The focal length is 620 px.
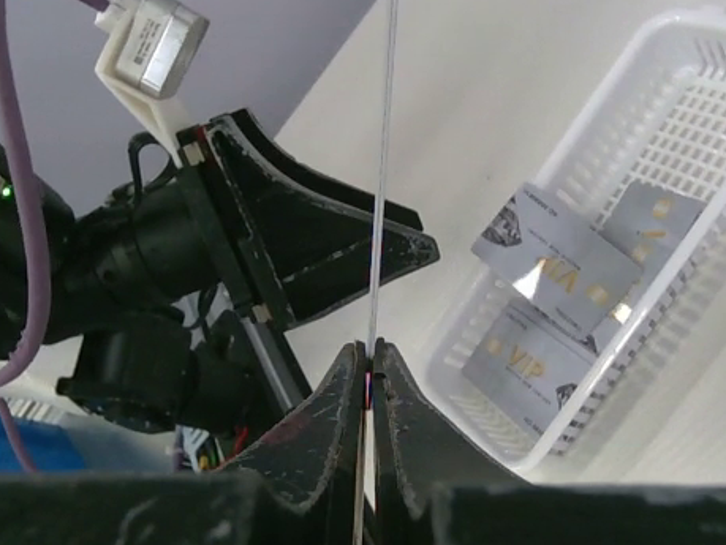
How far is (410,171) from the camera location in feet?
1.692

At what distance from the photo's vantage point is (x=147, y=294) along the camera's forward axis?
0.305 m

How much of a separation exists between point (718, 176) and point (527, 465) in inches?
7.51

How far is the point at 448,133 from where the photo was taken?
50.0cm

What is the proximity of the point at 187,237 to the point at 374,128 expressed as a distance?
314 millimetres

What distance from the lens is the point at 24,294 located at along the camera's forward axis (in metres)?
0.273

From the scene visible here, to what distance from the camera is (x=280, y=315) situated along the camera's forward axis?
0.290 metres

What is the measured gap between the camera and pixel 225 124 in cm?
27.3

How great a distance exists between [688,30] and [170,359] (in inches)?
15.98

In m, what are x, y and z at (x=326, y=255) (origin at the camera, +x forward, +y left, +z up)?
(0.294, 0.017, 0.008)

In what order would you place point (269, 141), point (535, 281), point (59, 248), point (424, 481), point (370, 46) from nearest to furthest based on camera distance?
point (424, 481), point (59, 248), point (269, 141), point (535, 281), point (370, 46)

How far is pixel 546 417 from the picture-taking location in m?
0.347

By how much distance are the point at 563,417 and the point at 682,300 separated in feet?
0.303

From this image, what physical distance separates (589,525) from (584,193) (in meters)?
0.379

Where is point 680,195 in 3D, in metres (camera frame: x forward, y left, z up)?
(0.342, -0.180, 0.044)

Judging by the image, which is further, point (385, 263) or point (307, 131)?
point (307, 131)

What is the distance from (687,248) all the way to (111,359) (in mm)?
376

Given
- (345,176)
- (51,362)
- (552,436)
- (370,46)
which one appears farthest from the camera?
(370,46)

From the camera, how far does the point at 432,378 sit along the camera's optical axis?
0.383m

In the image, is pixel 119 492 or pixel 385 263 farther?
pixel 385 263

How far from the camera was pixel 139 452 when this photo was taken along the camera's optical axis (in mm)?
656

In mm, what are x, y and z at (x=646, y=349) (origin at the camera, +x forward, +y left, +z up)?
(330, -154, -42)
